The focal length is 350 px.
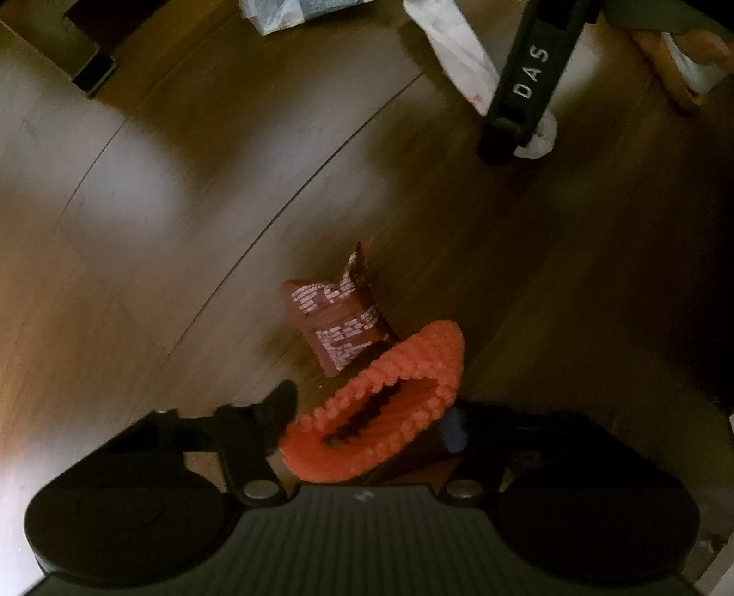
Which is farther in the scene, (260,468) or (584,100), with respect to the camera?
(584,100)

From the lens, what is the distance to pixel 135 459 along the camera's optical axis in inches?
2.31

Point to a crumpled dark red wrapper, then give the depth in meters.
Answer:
(342,320), 0.171 meters

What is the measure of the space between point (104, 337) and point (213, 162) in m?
0.136

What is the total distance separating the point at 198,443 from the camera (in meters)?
0.083

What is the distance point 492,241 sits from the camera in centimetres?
20.0

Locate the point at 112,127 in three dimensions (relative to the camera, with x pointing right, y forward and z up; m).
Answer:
(-0.187, 0.179, 0.126)

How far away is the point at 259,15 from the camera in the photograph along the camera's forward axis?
16.7 cm

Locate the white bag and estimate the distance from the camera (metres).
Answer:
(460, 52), 0.174 metres

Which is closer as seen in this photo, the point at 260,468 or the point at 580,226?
the point at 260,468

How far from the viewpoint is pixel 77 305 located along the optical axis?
0.590 ft

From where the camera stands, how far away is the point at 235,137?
188 millimetres

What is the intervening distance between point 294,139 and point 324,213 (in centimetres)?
5.1

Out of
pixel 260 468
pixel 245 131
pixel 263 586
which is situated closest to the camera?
pixel 263 586

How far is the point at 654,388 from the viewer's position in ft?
0.704

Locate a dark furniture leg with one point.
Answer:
(94,73)

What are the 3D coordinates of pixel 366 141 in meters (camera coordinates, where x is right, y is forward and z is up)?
(0.000, 0.194, 0.094)

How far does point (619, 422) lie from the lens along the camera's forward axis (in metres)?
0.211

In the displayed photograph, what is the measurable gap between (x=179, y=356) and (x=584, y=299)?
26.9 centimetres

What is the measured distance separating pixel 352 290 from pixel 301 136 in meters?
0.102

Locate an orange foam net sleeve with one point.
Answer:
(381, 408)

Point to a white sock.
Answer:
(691, 66)
